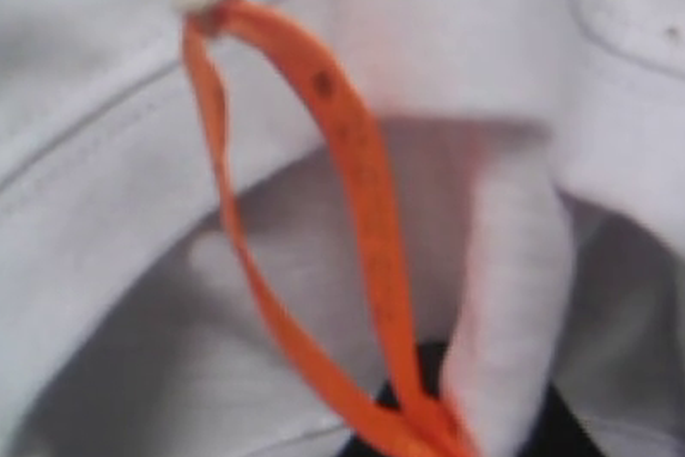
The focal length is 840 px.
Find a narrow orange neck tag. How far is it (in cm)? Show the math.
Location: (419, 435)
Edge pixels: (250, 2), (382, 452)
Apparent size = √((382 − 250)² + (452 − 2)²) = 469 px
True size ≈ 5.2 cm
Depth = focal length × true size / apparent size = 840 × 5.2 / 469 = 9.3 cm
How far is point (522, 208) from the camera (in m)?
0.095
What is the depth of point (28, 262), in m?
0.104
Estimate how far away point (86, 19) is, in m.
0.101
